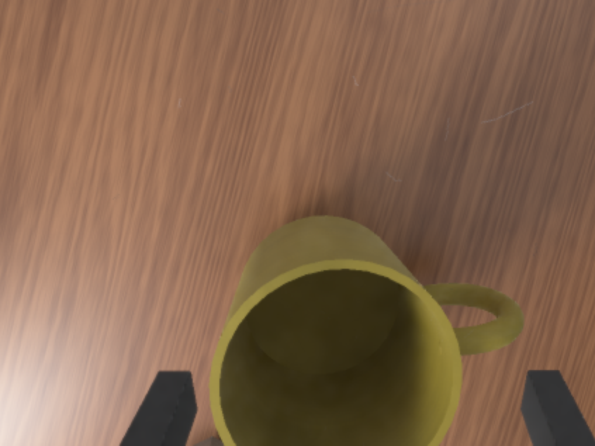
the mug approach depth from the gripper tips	10 centimeters
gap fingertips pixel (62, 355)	18 centimeters
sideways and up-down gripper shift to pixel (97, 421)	left 12 centimeters / down 10 centimeters
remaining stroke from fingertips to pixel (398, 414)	5 centimeters
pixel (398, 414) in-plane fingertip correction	right 1 centimeter / down 6 centimeters
